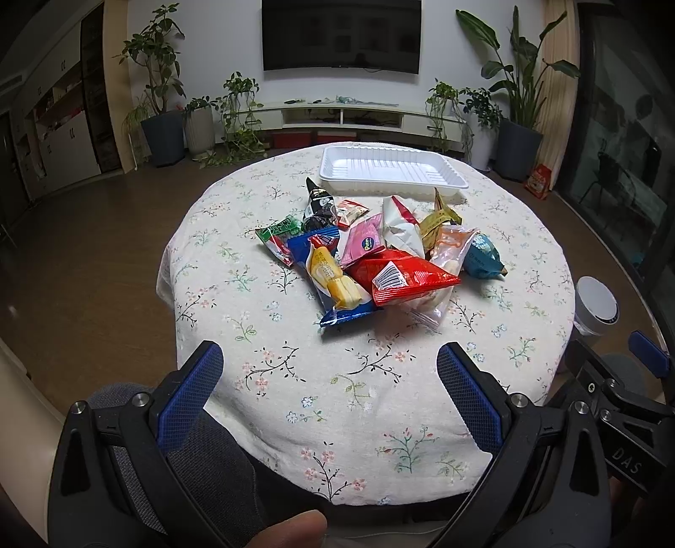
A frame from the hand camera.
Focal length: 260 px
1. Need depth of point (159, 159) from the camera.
Around 2.23 metres.
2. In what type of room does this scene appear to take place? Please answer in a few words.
A living room
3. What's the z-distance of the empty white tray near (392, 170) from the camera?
Around 0.59 metres.
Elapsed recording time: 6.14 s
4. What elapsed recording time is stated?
The stated elapsed recording time is 6.14 s.
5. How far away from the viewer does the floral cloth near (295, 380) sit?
Around 0.23 metres.
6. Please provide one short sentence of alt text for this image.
Two gripper jaws face a pile of colourful packets and a white tray on a covered table.
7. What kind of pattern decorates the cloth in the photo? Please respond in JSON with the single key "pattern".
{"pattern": "floral"}
